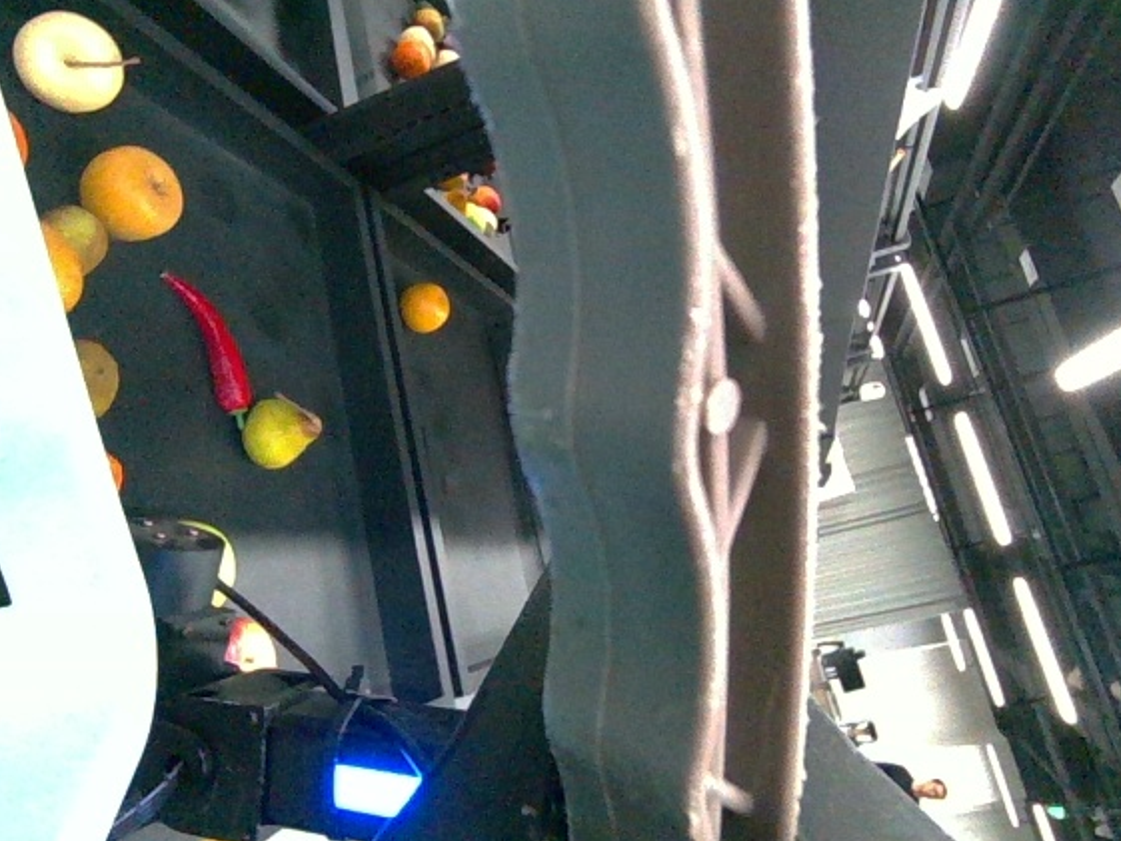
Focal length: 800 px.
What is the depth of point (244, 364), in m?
0.784
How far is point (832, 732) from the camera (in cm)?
7.2
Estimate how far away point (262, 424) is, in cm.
76.2
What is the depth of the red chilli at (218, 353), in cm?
72.5
